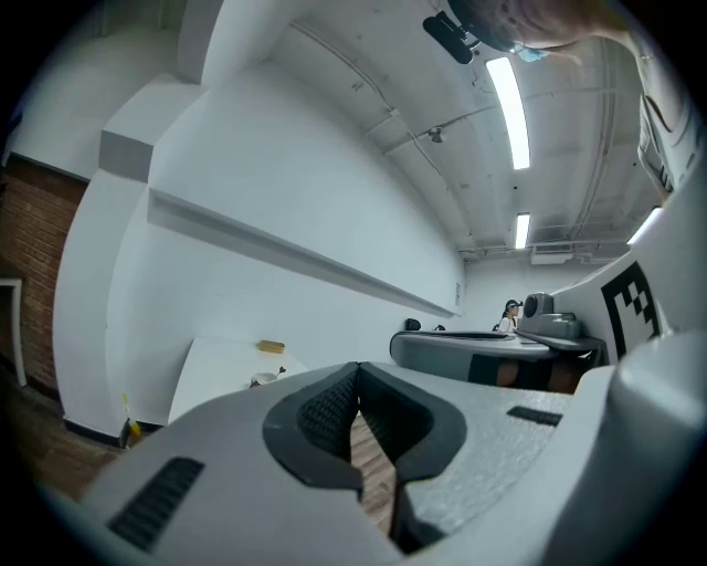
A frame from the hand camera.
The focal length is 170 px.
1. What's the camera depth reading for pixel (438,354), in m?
0.09
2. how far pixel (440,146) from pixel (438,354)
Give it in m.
2.63
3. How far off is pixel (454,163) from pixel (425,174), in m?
0.46
